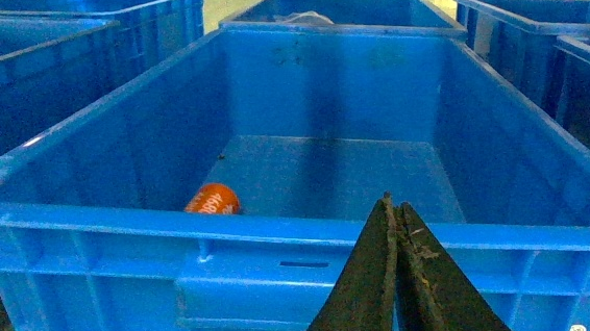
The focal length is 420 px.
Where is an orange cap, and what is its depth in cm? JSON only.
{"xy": [214, 199], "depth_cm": 41.4}
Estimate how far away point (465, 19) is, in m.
0.93
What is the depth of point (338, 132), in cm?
60.1
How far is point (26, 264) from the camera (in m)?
0.18
